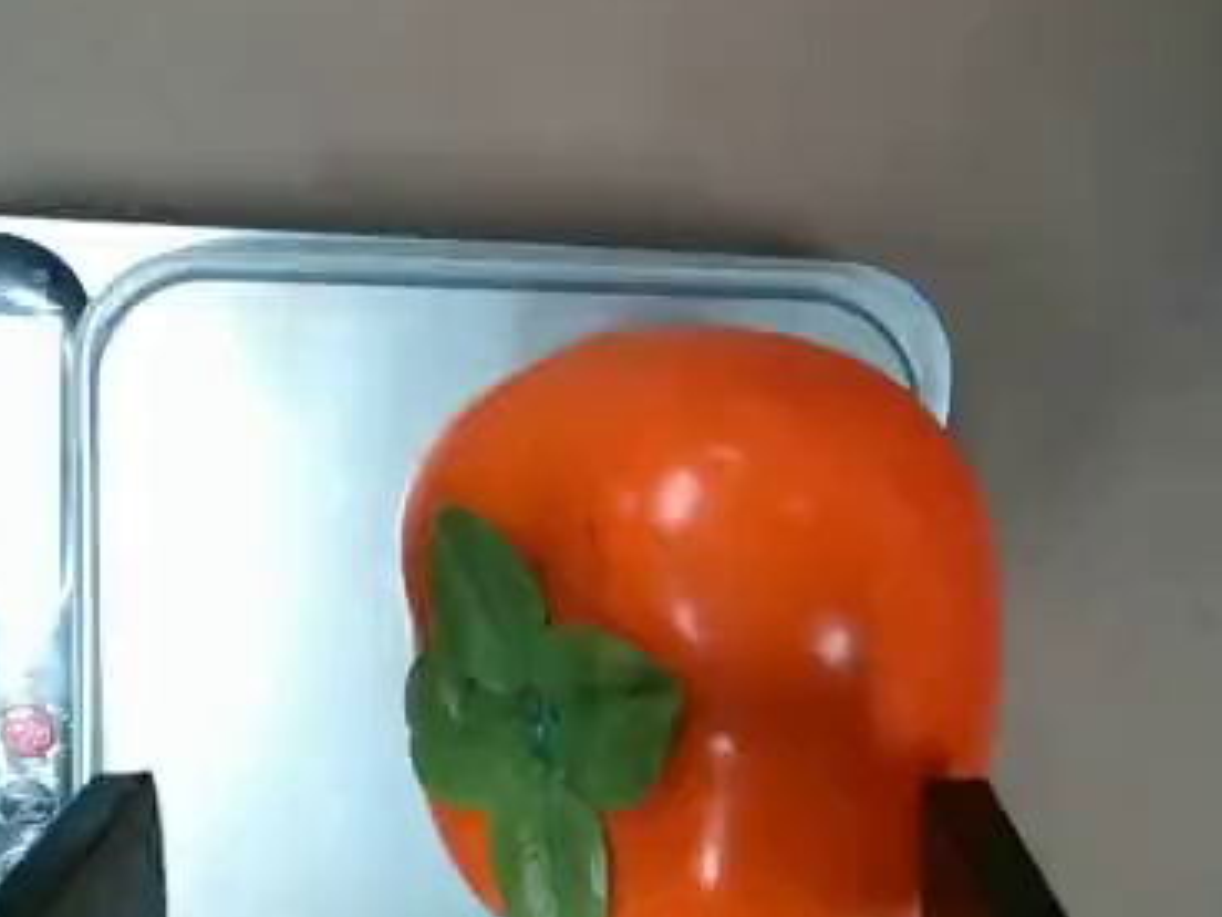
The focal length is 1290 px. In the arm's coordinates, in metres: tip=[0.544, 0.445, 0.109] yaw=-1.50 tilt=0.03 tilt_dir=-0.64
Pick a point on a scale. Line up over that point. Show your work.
Scale: at (224, 636)
Spot straight below the gripper: (551, 788)
Offset right in the image ≈ -0.059 m
Offset up in the image ≈ -0.004 m
Image right, in the arm's axes = (cos(yaw), sin(yaw)) = (cos(-1.50), sin(-1.50)) = (0.071, -0.997)
Image up, in the arm's axes = (-sin(yaw), cos(yaw)) = (0.997, 0.071)
Move = offset right * image right + offset up * image up = -0.059 * (0.071, -0.997) + (-0.004) * (0.997, 0.071) = (-0.008, 0.059) m
New position = tip + move = (0.544, 0.445) + (-0.008, 0.059) = (0.536, 0.504) m
Distance to move = sqrt((-0.008)^2 + 0.059^2) = 0.060 m
Lined up before the move (within 0.02 m)? 0.060 >= 0.02, so no
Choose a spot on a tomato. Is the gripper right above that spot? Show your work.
Tomato: at (702, 649)
Spot straight below the gripper: (551, 788)
Offset right in the image ≈ 0.018 m
Offset up in the image ≈ 0.022 m
Image right, in the arm's axes = (cos(yaw), sin(yaw)) = (cos(-1.50), sin(-1.50)) = (0.071, -0.997)
Image up, in the arm's axes = (-sin(yaw), cos(yaw)) = (0.997, 0.071)
Move = offset right * image right + offset up * image up = 0.018 * (0.071, -0.997) + 0.022 * (0.997, 0.071) = (0.023, -0.016) m
New position = tip + move = (0.544, 0.445) + (0.023, -0.016) = (0.567, 0.429) m
Distance to move = sqrt(0.023^2 + (-0.016)^2) = 0.028 m
Lined up (within 0.02 m)? 0.028 >= 0.02, so no
